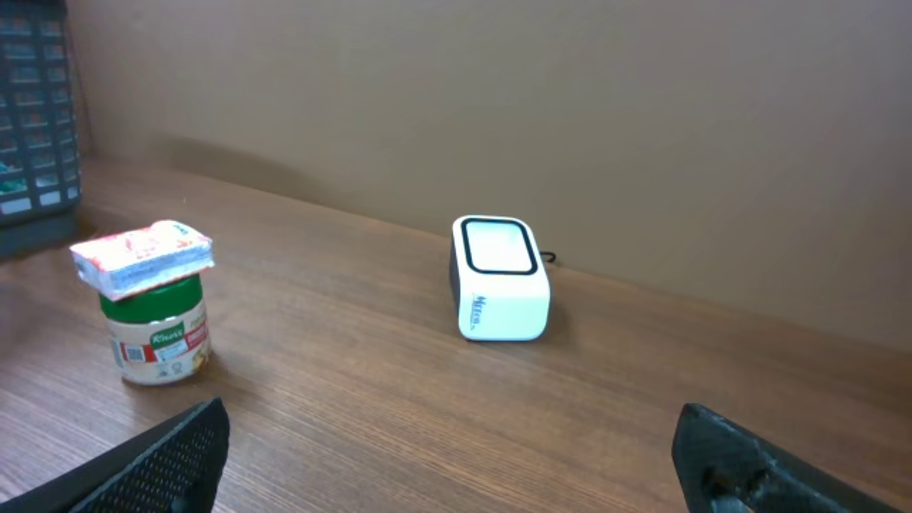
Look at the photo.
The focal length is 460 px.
**Gripper tips nearest to the white box-shaped barcode scanner at (499, 278) or the small pink printed carton at (140, 258)?
A. the small pink printed carton B. the white box-shaped barcode scanner**
A. the small pink printed carton

**Distance the end effector must still advance to come level with the jar at (157, 319)?
A. 4.7 cm B. 20.8 cm C. 12.7 cm D. 7.7 cm**
B. 20.8 cm

**Does reaching the jar at (157, 319) mean moving the hand left or right?
A. left B. right**
A. left

